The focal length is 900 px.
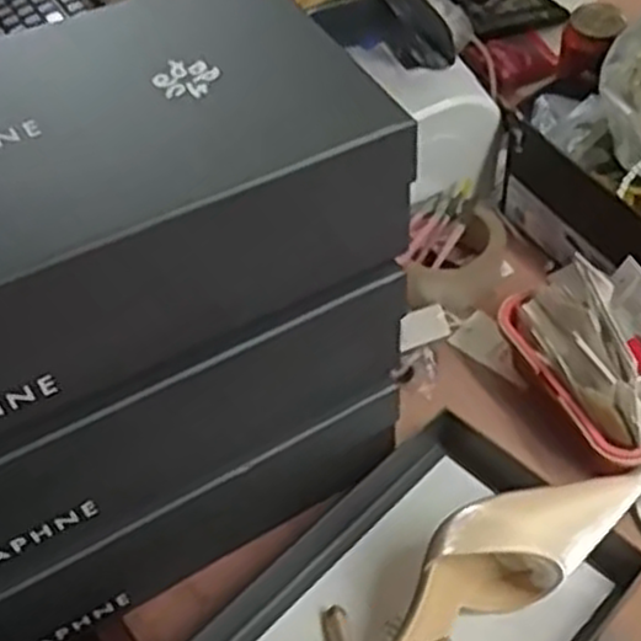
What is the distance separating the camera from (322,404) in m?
0.571

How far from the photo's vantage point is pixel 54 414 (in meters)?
0.471

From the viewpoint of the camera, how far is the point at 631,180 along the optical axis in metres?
0.680

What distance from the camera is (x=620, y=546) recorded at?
55.9 cm

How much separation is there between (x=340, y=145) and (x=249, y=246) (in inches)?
2.70

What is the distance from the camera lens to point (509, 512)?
0.543 m

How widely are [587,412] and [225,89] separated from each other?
31.6 centimetres

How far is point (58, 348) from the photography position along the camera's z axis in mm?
444

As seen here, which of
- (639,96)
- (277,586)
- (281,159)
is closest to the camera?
(281,159)

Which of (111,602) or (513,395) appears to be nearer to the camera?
(111,602)

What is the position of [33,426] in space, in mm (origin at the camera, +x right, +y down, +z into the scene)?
(-140, 53, 470)

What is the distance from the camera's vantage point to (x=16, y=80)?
1.598 ft

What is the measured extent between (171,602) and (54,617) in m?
0.077

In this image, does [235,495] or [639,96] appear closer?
[235,495]

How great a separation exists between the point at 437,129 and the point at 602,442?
0.289m

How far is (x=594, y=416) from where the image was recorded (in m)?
0.593

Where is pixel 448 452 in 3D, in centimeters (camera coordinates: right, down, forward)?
(9.6, 9.9, 66.2)

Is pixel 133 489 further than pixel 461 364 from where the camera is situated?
No

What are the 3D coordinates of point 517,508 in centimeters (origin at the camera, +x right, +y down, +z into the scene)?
(12.3, 11.7, 54.5)

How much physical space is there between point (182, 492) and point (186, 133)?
8.56 inches

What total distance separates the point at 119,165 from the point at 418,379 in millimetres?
319

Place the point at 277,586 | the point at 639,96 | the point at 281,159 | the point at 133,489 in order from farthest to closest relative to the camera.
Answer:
the point at 639,96, the point at 277,586, the point at 133,489, the point at 281,159

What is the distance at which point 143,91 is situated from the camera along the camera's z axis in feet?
1.593
